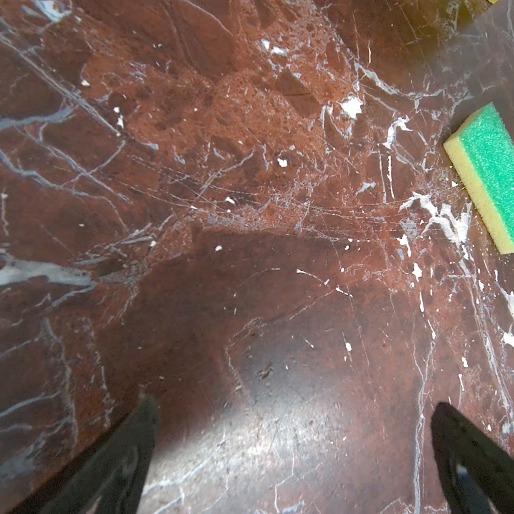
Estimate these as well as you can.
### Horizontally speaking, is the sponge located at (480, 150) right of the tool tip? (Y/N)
Y

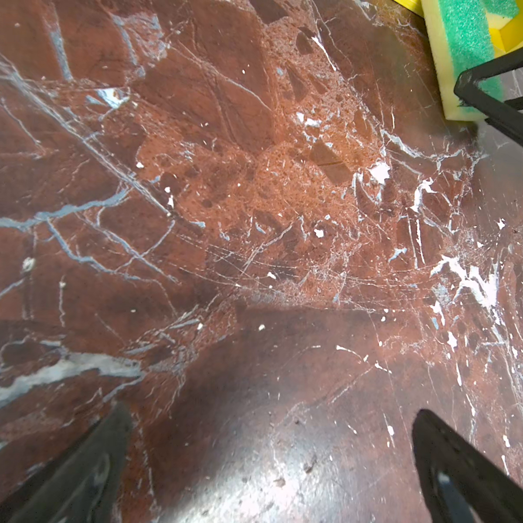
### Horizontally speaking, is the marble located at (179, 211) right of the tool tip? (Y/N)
N

